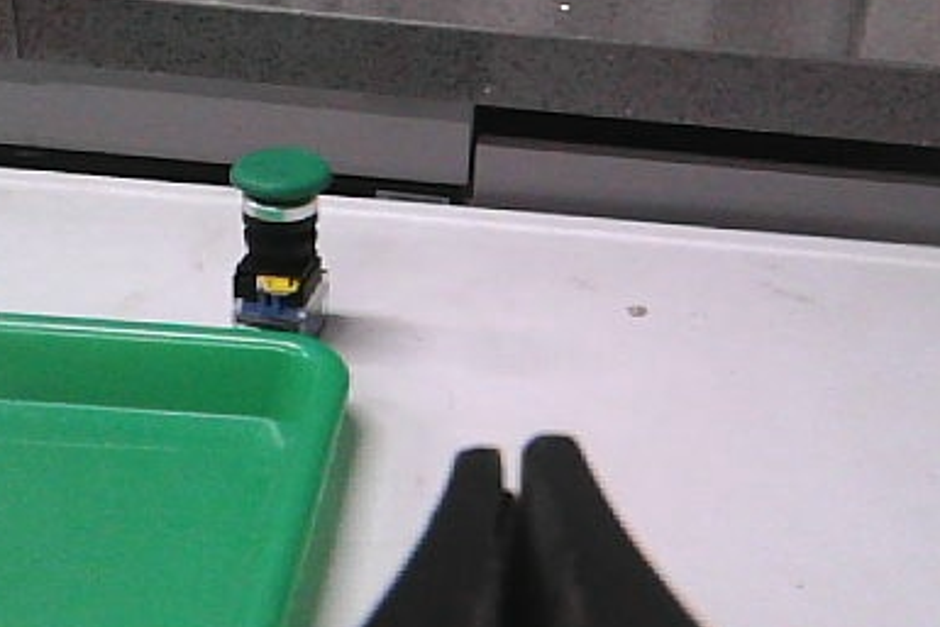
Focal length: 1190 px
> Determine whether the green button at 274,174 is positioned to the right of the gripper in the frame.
No.
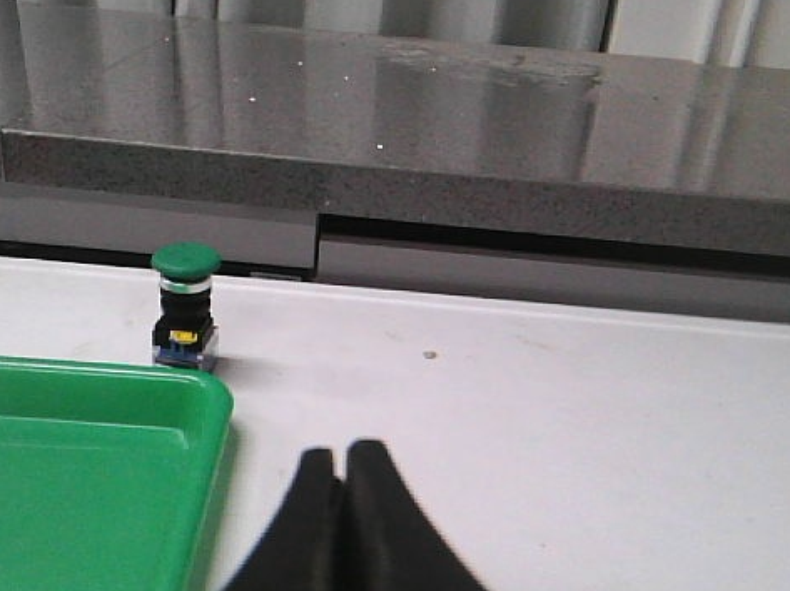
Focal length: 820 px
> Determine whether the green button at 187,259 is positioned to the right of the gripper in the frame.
No.
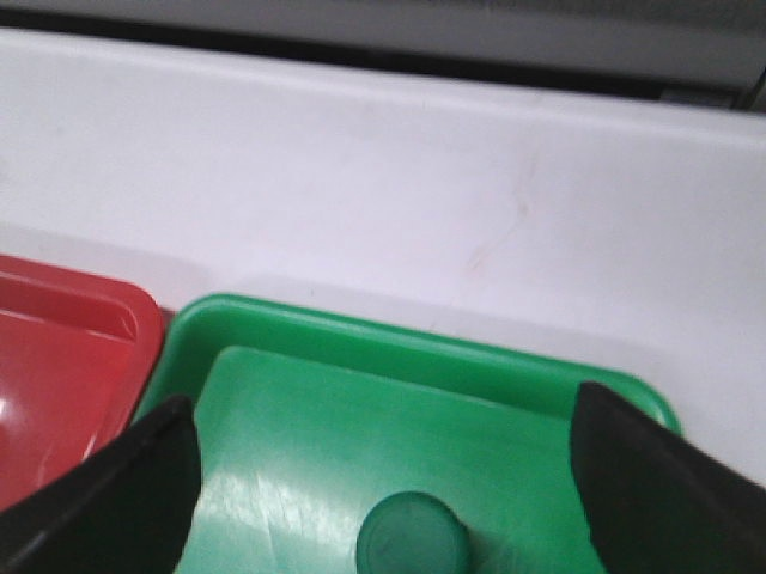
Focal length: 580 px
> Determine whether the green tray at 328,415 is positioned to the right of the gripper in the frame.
No.
